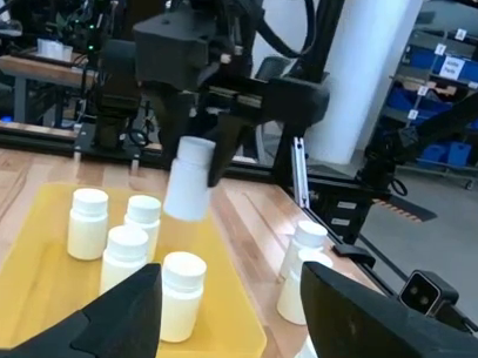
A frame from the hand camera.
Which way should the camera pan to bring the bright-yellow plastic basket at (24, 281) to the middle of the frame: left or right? left
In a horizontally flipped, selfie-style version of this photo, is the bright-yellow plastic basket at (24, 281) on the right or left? right
